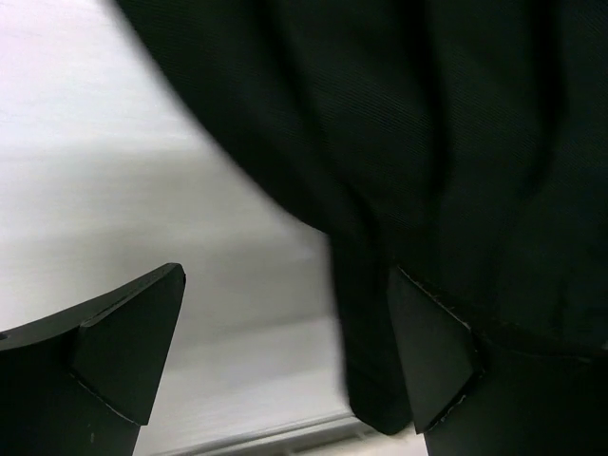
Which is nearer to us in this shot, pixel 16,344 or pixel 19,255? Looks like pixel 16,344.
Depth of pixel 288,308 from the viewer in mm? The camera is 201 mm from pixel 288,308.
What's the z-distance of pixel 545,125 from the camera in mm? Close to 186 mm.
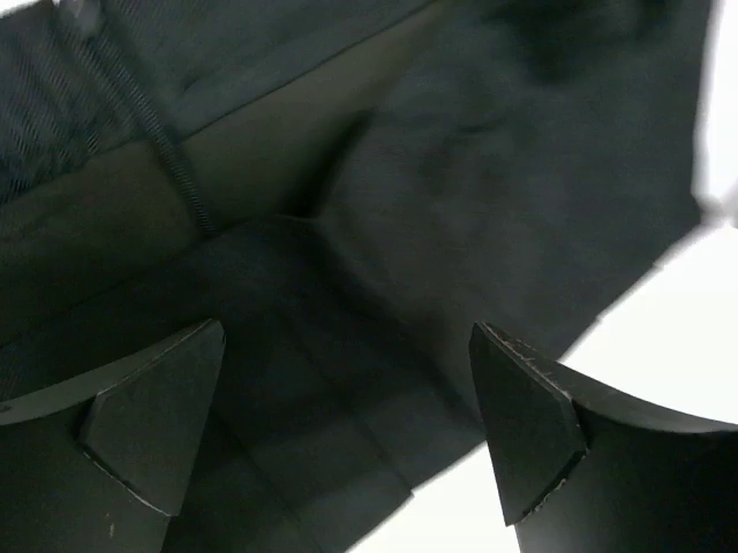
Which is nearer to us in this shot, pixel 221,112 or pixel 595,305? Looks like pixel 221,112.
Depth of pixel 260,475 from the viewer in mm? The camera is 167 mm from pixel 260,475.
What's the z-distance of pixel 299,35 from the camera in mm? Close to 149 mm.
